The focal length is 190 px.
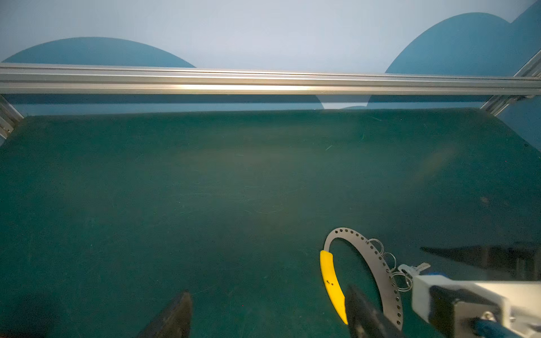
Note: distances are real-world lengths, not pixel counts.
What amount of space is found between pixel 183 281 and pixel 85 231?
148mm

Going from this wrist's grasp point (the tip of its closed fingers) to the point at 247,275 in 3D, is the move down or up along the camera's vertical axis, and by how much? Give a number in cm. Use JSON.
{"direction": "down", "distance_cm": 5.2}

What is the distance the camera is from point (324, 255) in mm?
261

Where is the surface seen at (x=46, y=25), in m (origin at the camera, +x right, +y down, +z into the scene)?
(-0.315, -0.219, 0.273)

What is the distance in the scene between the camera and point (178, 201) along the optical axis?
0.940ft

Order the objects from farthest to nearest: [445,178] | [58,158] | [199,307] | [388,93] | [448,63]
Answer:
[448,63] > [388,93] > [445,178] > [58,158] > [199,307]

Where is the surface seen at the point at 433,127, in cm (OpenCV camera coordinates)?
(42.0, -14.3, 47.7)

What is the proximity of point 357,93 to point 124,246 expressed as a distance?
478mm

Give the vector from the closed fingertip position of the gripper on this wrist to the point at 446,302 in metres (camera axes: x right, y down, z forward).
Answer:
(0.141, 0.032, 0.053)

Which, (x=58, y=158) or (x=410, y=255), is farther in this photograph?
(x=58, y=158)

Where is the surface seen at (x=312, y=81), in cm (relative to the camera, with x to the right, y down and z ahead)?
(8.6, -18.6, 35.7)

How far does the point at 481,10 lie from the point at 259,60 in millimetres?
447

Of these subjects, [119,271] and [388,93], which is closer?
[119,271]

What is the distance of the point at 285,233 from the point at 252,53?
312 millimetres

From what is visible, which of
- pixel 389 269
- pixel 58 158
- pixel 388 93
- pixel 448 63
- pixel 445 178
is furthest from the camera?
pixel 448 63

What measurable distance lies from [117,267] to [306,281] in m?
0.233

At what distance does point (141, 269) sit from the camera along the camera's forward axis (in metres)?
0.230

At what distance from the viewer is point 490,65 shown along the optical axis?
1.529ft

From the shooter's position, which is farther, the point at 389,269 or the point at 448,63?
the point at 448,63

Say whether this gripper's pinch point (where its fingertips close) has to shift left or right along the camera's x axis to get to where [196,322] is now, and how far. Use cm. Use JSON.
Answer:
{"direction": "left", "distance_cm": 7.6}

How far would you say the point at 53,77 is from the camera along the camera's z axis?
0.918 feet

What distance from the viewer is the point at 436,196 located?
349mm

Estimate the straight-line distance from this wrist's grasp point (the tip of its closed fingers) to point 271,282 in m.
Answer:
0.156

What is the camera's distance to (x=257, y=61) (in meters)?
0.368

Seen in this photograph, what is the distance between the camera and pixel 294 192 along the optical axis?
319 mm

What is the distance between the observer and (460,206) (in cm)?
34.2

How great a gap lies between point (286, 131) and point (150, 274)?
0.328m
